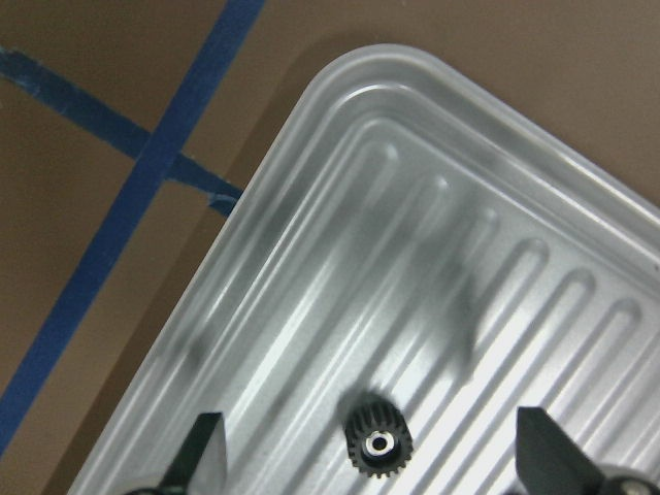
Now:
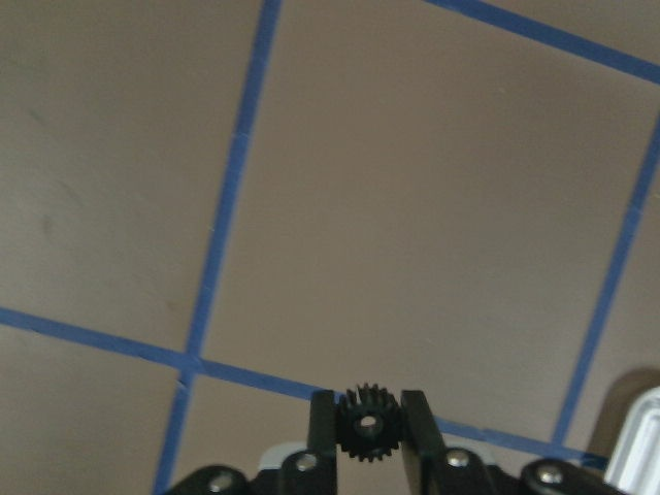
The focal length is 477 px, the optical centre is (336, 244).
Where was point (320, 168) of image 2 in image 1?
out of view
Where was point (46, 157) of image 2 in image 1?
out of view
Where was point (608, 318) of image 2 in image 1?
out of view
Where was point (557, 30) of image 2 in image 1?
out of view
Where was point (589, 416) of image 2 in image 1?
[254, 109]
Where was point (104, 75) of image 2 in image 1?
out of view
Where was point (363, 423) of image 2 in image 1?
moved
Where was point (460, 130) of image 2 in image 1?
out of view
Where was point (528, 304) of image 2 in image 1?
out of view
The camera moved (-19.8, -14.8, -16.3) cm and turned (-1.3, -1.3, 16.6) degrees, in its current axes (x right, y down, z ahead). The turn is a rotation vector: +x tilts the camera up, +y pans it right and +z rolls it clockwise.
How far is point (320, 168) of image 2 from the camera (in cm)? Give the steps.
In image 1: out of view, so can't triangulate
Estimated depth ≈ 27.2 cm
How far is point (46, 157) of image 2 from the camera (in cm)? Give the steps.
In image 1: out of view, so can't triangulate
Estimated depth ≈ 26.1 cm
